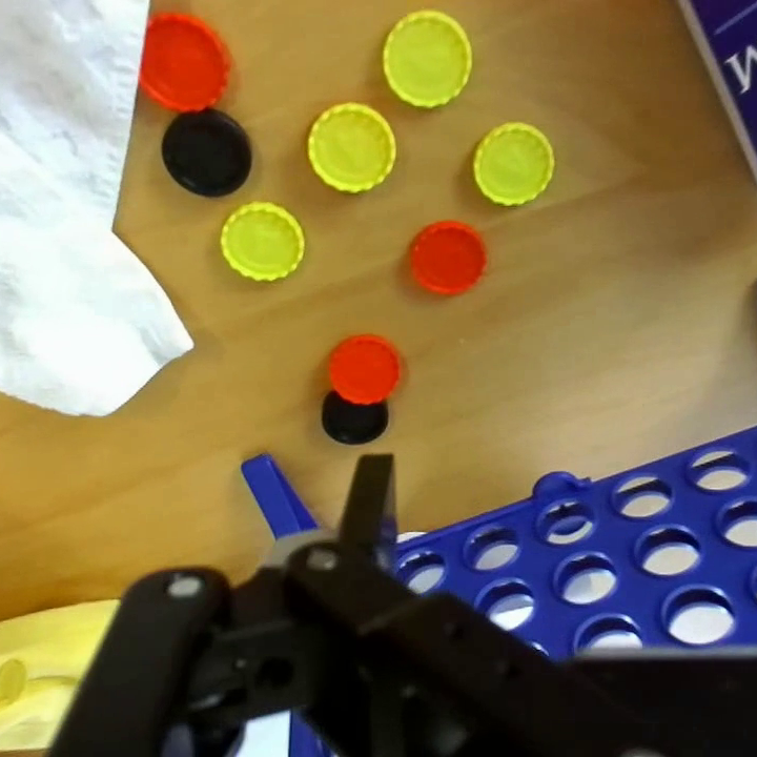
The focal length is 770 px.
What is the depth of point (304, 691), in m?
0.116
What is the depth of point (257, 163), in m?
0.295
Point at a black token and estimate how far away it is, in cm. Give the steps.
Pixel: (207, 145)
Edges: (164, 161), (250, 146)
Size in the image = sqrt((250 - 164)^2 + (161 - 146)^2) = 87 px
Actual size: about 3.2 cm
Distance from the camera = focal length * actual size / size in the image = 770 * 3.2 / 87 = 28.3 cm
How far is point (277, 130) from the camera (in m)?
0.289
